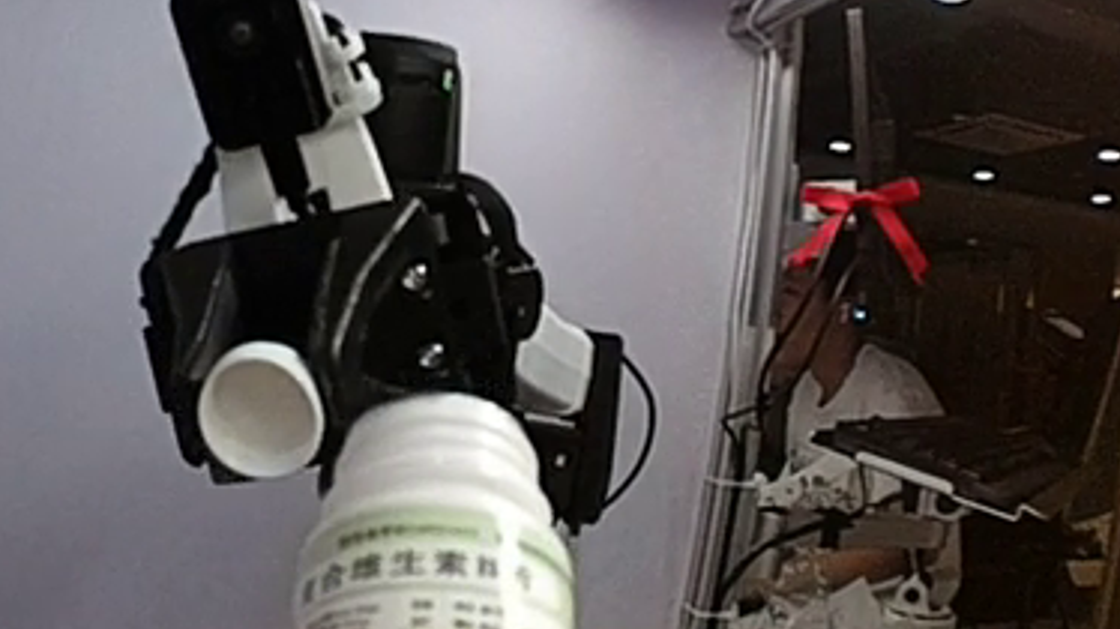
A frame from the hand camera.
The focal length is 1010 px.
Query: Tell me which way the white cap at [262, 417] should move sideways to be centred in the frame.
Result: Right
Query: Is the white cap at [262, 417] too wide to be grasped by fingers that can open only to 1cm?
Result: Yes
